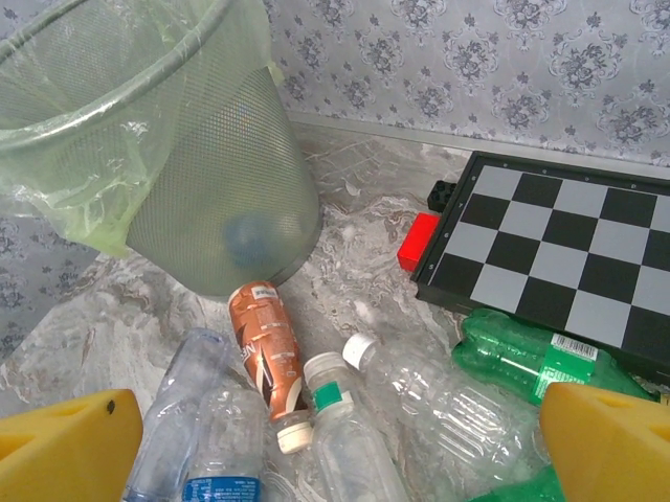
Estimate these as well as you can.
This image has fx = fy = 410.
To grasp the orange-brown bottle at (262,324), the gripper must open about 1.9 inches.
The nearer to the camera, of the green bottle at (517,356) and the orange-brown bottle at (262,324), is the green bottle.
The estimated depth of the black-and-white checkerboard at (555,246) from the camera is 14.7 inches.
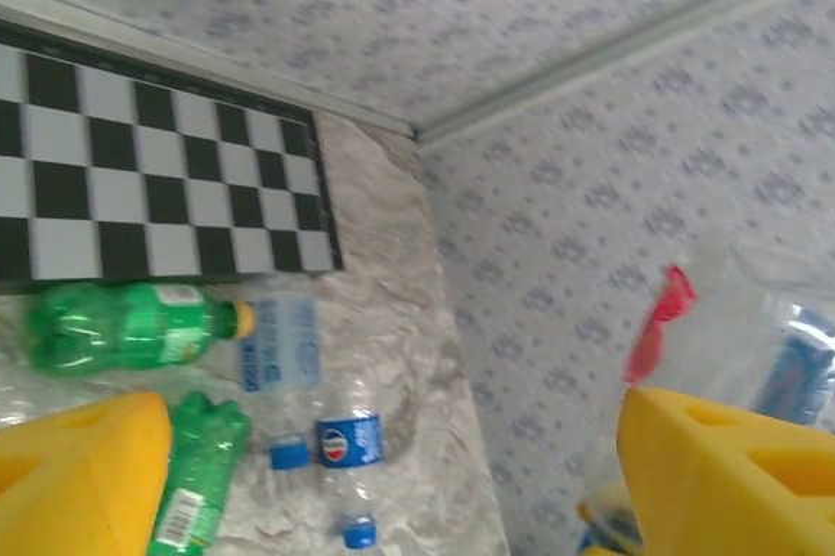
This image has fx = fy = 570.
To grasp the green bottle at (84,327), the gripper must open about 2.2 inches.
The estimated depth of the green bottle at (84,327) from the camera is 13.7 inches.
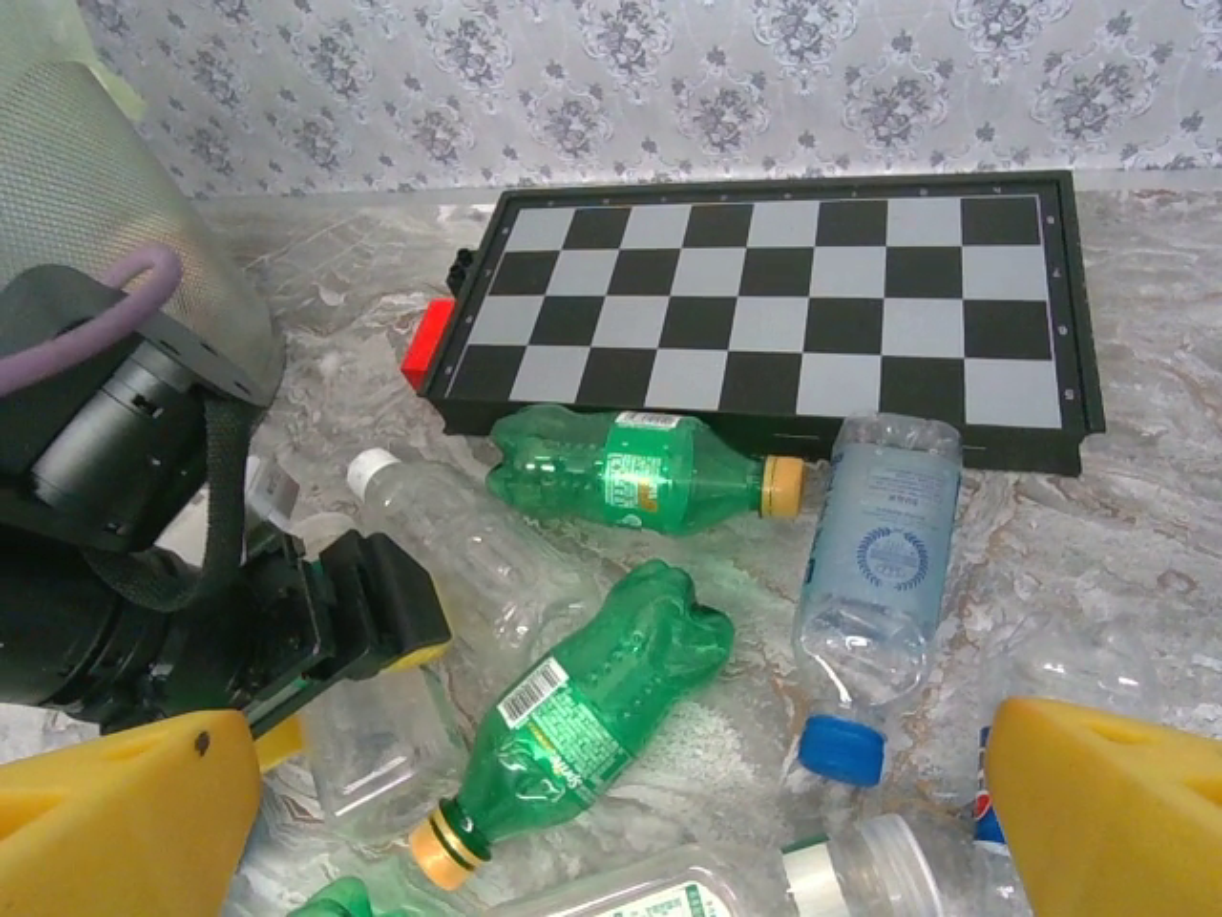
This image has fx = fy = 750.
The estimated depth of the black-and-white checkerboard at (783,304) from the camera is 16.3 inches.
